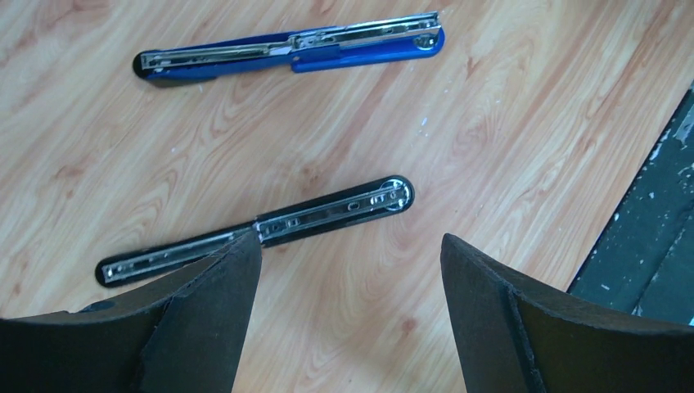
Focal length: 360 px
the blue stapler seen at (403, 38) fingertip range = 26 centimetres
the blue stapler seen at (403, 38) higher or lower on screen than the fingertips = higher
